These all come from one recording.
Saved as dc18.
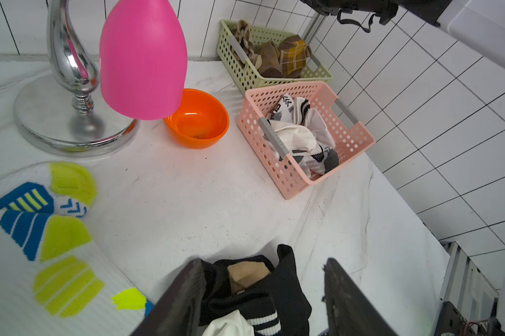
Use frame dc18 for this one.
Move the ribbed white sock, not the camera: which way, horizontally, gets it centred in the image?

Right

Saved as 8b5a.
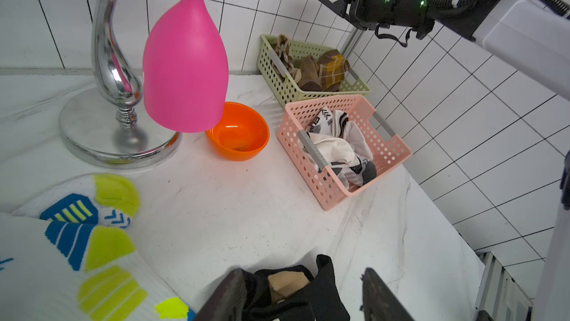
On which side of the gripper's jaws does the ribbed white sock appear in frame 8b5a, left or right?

Left

